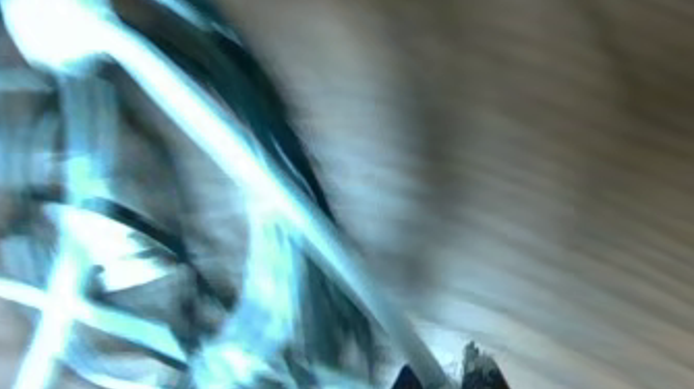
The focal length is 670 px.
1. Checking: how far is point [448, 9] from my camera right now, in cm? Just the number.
14.4
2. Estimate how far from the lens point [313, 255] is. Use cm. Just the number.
15.7
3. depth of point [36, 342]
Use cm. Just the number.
17.8
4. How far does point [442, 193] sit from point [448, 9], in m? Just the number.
0.040
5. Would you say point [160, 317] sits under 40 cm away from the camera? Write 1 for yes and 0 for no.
1
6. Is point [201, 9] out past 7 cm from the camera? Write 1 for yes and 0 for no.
1
